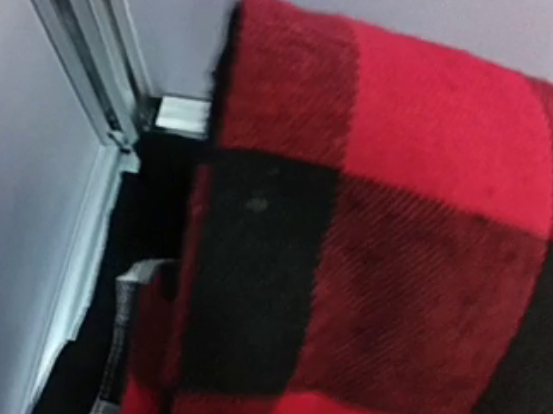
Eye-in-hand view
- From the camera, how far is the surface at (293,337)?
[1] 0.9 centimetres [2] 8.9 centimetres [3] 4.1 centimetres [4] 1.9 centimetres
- 2
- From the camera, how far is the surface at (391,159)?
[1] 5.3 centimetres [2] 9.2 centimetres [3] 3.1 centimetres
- 2
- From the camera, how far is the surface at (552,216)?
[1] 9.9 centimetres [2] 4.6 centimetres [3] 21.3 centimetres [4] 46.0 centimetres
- 1
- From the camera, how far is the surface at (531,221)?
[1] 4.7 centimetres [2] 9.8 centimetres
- 2
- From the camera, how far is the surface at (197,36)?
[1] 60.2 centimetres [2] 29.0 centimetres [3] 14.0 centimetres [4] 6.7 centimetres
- 2
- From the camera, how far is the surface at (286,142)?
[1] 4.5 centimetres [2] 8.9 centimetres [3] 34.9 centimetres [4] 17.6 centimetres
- 2
